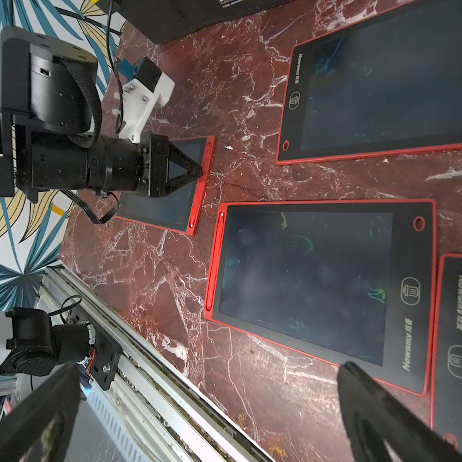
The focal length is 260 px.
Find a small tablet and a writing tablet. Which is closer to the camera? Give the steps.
Small tablet: pixel (322, 276), depth ≈ 25.5 cm
Writing tablet: pixel (442, 74), depth ≈ 22.3 cm
Depths: 22.3 < 25.5
Answer: writing tablet
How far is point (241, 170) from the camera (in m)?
0.345
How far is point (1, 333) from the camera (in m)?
0.359
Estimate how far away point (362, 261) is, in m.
0.235
